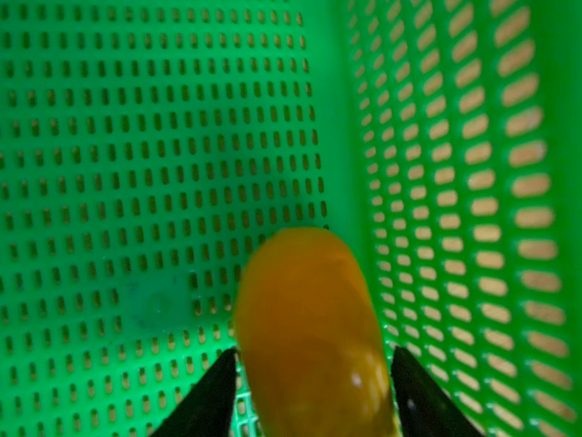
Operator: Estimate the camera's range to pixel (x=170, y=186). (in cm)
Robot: 11.8 cm
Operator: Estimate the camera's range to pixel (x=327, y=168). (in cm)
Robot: 12.8 cm
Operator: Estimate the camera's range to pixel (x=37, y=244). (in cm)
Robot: 11.1 cm
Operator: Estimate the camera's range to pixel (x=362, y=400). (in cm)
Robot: 7.0 cm
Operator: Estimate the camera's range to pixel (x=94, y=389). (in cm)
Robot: 11.4 cm
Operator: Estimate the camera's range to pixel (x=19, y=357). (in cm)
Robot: 11.0 cm
